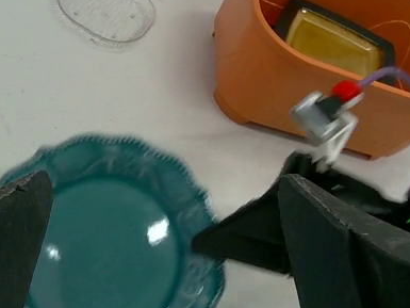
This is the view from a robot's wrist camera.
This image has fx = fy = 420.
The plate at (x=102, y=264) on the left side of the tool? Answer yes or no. yes
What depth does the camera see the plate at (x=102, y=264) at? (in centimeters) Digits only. 33.4
